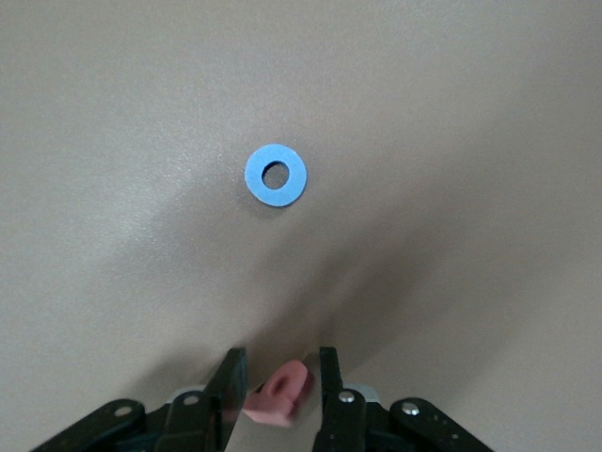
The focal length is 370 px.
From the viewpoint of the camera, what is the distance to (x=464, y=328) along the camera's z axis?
170 mm

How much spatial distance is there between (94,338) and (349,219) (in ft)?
0.38

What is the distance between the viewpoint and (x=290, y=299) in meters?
0.16

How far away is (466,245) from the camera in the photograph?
0.552ft

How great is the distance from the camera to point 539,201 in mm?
172

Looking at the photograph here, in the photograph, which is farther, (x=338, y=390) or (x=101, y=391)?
(x=101, y=391)

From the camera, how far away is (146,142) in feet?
0.48

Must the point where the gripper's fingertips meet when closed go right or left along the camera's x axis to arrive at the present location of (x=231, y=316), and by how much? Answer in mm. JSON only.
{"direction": "left", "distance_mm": 20}

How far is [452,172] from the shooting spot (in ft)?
0.54

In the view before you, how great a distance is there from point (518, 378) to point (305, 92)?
16.7 cm

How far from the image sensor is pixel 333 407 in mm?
112

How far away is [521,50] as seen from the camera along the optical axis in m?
0.17

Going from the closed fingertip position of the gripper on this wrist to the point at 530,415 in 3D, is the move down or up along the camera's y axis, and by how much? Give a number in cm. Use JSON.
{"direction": "down", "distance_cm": 2.9}

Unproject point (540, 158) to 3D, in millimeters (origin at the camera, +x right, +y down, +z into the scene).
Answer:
(112, -34, 171)

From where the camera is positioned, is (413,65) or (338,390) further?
(413,65)

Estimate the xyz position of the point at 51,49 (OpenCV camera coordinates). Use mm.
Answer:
(-98, -70, 141)

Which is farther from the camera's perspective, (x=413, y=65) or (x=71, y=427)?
(x=413, y=65)

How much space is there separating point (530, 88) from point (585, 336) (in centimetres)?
12.4

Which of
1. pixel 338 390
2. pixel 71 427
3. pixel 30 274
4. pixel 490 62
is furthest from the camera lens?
pixel 490 62

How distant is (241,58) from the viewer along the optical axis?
0.495ft

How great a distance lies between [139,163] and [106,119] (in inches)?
0.84

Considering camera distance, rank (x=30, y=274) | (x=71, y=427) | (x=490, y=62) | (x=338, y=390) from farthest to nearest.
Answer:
(x=490, y=62) → (x=30, y=274) → (x=338, y=390) → (x=71, y=427)

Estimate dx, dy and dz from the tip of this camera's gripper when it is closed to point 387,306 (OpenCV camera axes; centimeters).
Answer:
(4.8, -2.8, 0.0)

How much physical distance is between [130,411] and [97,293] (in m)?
0.06

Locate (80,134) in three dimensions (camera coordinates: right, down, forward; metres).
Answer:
(-0.089, -0.038, 0.144)

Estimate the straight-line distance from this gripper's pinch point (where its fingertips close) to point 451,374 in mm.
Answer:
80

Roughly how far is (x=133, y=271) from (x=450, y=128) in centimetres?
15.1
